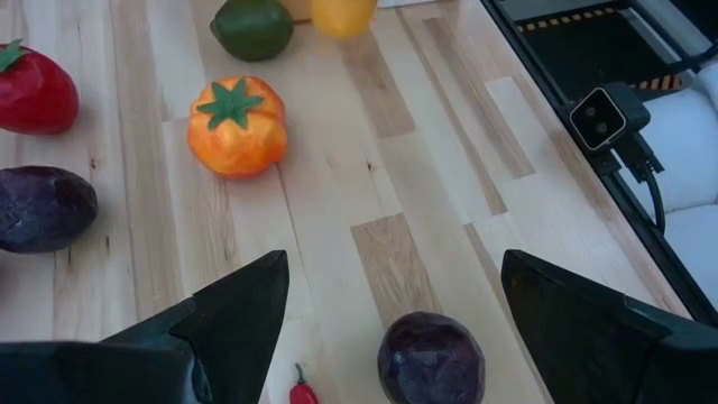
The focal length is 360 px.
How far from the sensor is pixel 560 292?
7.9 cm

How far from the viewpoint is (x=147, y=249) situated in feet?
0.895

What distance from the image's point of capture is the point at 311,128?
0.329m

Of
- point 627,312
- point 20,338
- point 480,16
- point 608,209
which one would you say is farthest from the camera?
point 480,16

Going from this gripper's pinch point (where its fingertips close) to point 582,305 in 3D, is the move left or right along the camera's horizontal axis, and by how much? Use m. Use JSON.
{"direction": "right", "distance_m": 0.034}

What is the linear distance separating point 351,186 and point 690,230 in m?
0.301

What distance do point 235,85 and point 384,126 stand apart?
134mm

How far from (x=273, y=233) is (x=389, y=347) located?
12.5cm

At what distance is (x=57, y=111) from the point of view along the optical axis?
0.937ft

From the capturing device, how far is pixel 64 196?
24.3 centimetres

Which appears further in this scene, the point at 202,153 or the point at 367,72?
the point at 367,72

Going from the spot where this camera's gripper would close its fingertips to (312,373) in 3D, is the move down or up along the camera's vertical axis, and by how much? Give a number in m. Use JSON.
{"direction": "down", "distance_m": 0.094}

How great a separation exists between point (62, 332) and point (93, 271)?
0.044 m

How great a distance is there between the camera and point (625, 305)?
0.229 feet

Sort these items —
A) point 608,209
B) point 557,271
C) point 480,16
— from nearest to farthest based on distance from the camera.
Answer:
point 557,271, point 608,209, point 480,16

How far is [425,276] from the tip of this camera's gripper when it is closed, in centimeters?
17.6

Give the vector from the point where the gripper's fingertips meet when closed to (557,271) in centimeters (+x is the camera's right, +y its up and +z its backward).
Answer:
(3.8, 0.3, 2.1)

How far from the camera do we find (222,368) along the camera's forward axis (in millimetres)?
68

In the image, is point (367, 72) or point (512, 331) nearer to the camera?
point (512, 331)

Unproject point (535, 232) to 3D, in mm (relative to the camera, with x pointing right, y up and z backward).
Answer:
(143, -22, -299)

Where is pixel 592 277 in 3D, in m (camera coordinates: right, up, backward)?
(0.182, -0.057, -0.285)

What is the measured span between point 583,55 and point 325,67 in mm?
1682

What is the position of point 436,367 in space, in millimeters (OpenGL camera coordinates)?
(41, -90, -201)

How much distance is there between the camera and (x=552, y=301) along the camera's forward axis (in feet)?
0.270

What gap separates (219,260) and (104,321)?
0.084 metres

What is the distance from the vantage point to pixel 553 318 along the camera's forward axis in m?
0.082

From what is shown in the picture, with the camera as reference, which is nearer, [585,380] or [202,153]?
[585,380]
